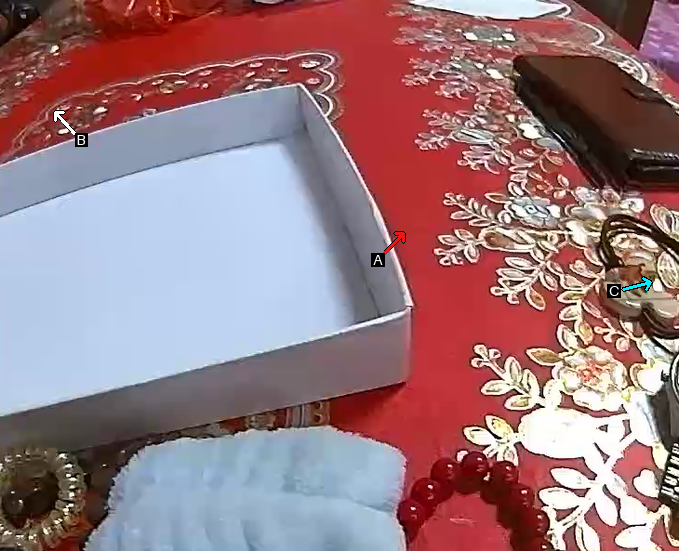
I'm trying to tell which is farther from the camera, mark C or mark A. mark A
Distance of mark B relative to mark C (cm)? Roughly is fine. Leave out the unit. 49
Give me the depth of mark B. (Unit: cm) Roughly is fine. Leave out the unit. 47
